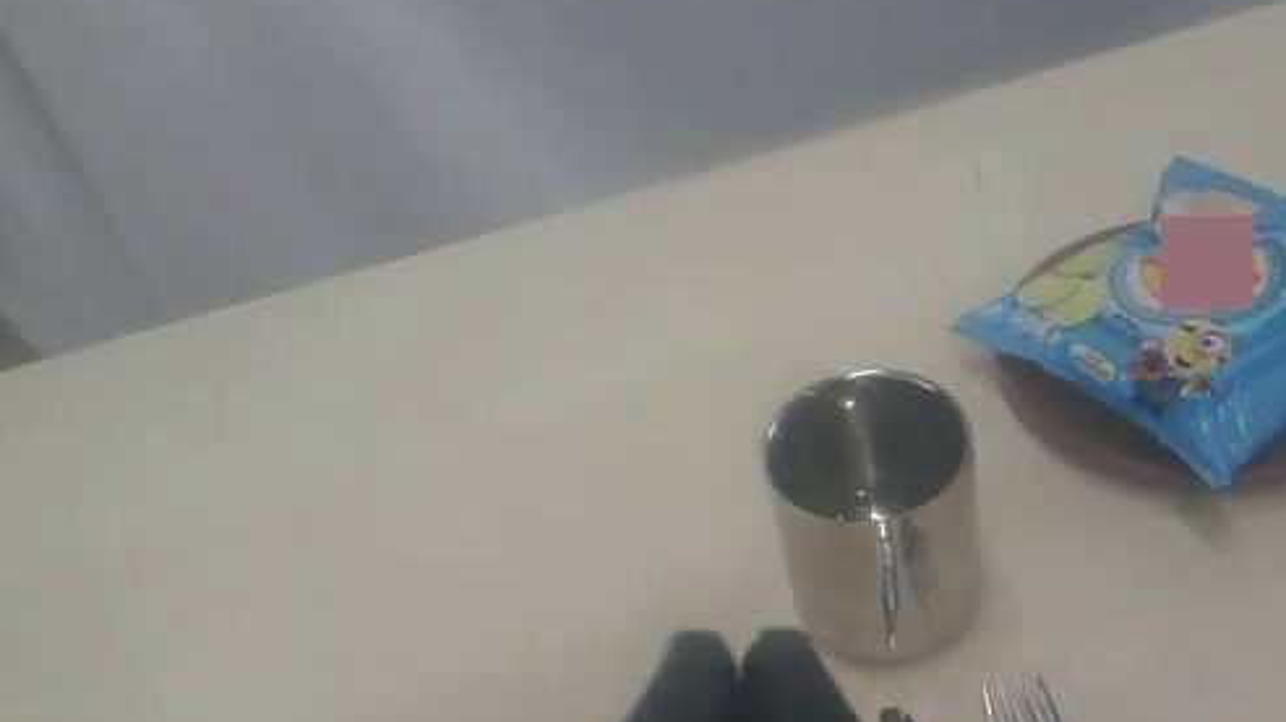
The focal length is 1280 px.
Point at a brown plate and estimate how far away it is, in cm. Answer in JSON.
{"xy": [1049, 405], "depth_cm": 49.7}
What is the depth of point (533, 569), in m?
0.509
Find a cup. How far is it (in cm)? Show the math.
Position in the image: (869, 470)
Endpoints: (856, 374), (897, 660)
Size in pixels = sqrt((897 - 856)**2 + (660 - 374)**2) = 289 px
Physical size ~ 9.8 cm
Depth = focal length * physical size / size in pixels = 1280 * 9.8 / 289 = 43.4 cm
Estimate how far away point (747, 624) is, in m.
0.469
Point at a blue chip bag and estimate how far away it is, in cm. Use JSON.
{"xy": [1211, 384], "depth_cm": 44.4}
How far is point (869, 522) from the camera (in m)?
0.387
